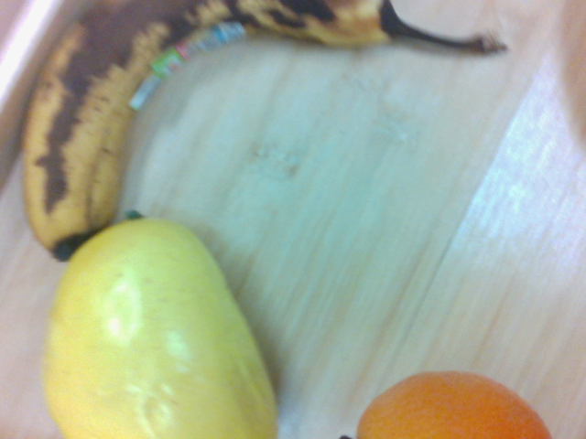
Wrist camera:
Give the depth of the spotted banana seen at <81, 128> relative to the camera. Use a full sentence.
The camera sees the spotted banana seen at <81, 128> at a depth of 7.4 inches.
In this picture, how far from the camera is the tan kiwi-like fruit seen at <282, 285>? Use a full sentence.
This photo doesn't show any tan kiwi-like fruit.
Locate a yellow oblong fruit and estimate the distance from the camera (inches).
<157, 339>, 6.6 inches
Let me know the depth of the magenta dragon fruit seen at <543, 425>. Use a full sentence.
The camera can't see the magenta dragon fruit from here.
